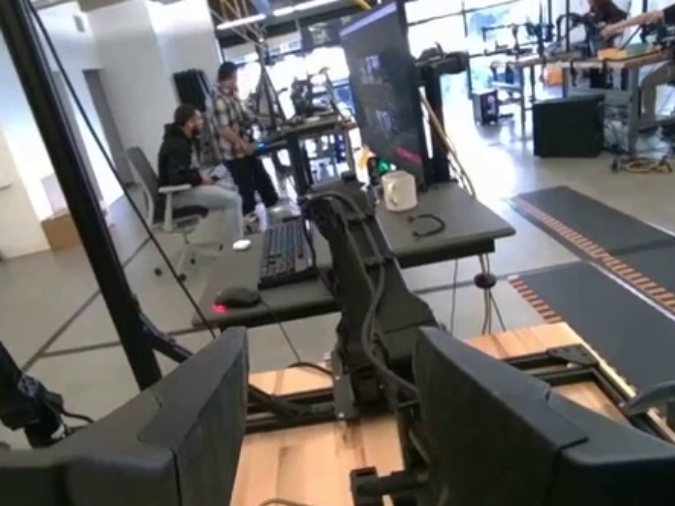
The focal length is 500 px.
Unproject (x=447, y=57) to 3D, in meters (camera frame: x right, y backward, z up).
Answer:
(0.287, -1.365, 0.520)

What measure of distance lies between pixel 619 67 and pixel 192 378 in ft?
18.465

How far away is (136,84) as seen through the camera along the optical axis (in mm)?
5557

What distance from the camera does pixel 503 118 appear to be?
6220mm

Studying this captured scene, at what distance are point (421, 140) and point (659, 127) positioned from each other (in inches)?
190.84

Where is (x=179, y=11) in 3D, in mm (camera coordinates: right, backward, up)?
(-1752, -5384, 2667)

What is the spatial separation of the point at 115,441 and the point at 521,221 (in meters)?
4.116

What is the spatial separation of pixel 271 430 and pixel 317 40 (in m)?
4.965

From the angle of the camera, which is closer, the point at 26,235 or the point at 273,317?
the point at 273,317

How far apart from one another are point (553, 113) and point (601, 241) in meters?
2.397

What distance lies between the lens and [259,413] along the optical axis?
885 millimetres

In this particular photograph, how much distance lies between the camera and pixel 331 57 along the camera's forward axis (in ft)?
17.129

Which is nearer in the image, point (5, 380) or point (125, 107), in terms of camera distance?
point (5, 380)

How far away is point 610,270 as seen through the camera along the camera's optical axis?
298.5 cm

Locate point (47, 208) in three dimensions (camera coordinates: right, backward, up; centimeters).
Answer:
(-328.7, -536.6, 51.4)

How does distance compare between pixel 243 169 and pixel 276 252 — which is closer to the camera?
pixel 276 252

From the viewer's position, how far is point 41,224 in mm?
5260

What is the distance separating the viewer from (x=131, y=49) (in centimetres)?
543.9

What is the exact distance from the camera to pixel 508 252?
3.459 meters

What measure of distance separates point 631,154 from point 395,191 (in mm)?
4334

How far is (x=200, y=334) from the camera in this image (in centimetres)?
303.7

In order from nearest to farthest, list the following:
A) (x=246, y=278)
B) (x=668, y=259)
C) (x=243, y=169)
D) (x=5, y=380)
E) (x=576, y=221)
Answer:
1. (x=5, y=380)
2. (x=246, y=278)
3. (x=668, y=259)
4. (x=576, y=221)
5. (x=243, y=169)

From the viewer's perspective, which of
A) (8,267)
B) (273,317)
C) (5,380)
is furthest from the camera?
(8,267)
